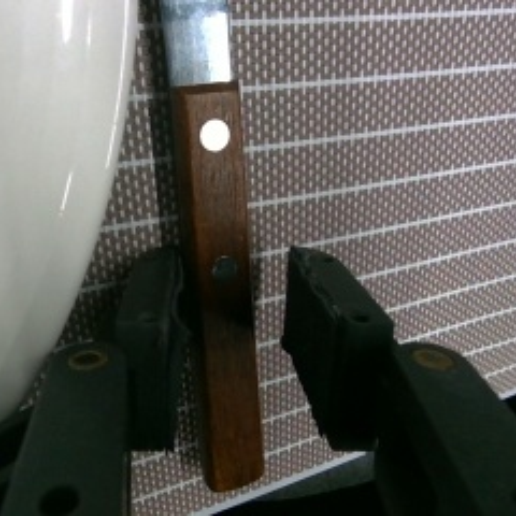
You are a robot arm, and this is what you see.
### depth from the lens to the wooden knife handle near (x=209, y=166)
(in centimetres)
About 9.1 cm.

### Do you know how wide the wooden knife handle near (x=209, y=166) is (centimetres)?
Best guess: 1.0 cm.

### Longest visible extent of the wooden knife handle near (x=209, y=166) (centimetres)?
8.5 cm end to end.

